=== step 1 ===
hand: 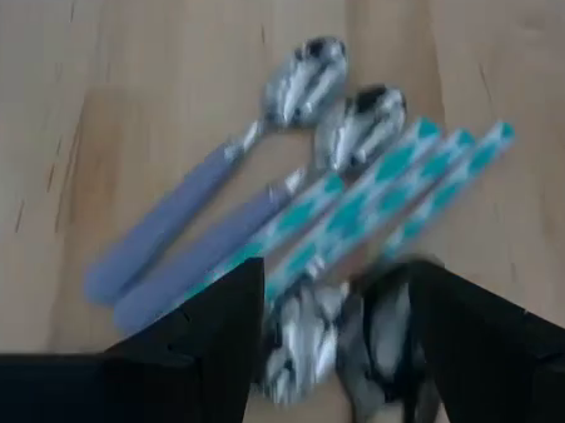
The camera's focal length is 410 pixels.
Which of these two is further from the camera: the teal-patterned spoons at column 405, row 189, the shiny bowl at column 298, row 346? the teal-patterned spoons
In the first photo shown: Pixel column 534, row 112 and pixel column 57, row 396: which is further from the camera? pixel column 534, row 112
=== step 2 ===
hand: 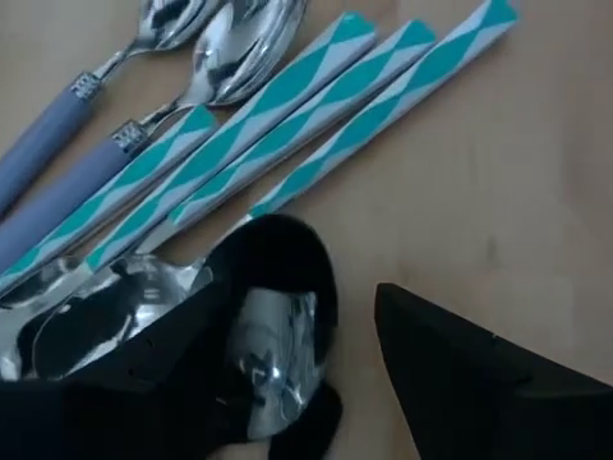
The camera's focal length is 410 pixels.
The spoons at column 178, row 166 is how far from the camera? 5.2 in
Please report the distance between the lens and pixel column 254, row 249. 4.4 in
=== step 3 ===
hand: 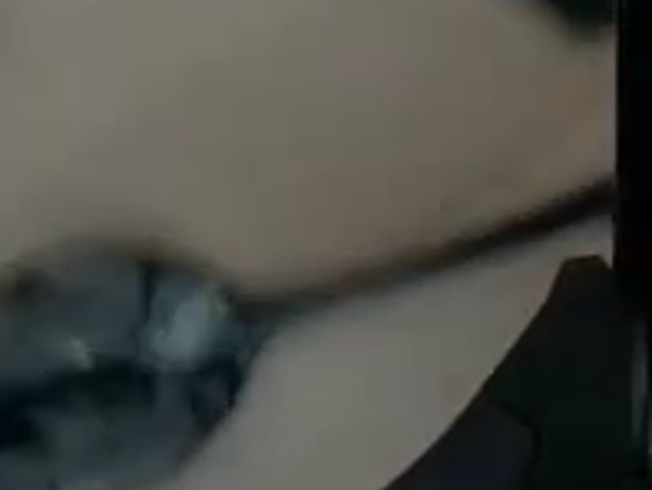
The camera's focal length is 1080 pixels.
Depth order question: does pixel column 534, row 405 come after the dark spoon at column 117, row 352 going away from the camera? nope
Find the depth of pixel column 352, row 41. 6.5 in
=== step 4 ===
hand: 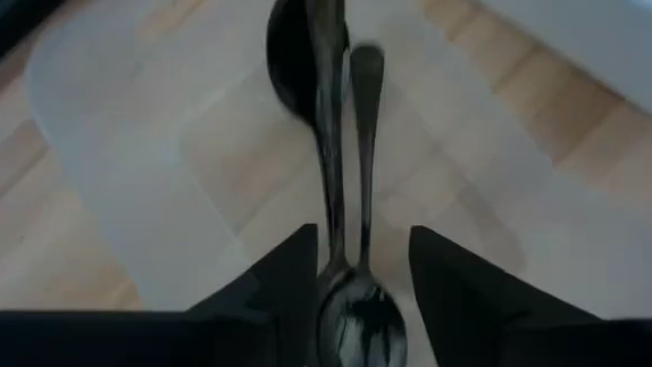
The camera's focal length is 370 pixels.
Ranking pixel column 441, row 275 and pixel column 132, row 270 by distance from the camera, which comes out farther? pixel column 132, row 270
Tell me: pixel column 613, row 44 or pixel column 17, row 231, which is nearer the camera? pixel column 613, row 44
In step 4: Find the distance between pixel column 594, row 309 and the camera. 6.6 in
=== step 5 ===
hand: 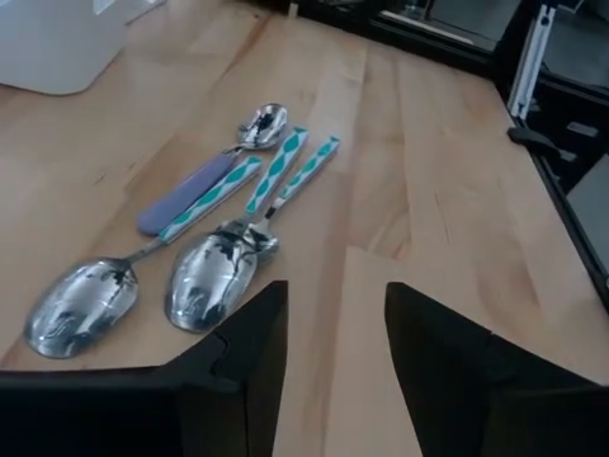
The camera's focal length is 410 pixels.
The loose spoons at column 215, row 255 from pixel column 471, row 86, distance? 18.7 in
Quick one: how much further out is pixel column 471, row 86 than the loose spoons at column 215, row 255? 13.1 in
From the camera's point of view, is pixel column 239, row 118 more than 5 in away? yep
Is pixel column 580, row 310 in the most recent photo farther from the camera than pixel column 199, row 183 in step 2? yep
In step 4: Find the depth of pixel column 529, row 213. 7.0 in
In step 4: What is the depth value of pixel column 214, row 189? 7.7 in
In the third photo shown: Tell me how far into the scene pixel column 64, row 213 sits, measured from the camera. 7.0 in
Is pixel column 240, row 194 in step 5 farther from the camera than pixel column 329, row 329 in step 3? yep
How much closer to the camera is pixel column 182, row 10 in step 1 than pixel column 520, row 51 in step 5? 12.9 in
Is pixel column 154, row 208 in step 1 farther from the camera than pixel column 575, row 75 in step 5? nope
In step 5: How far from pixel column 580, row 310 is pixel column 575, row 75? 19.1 in
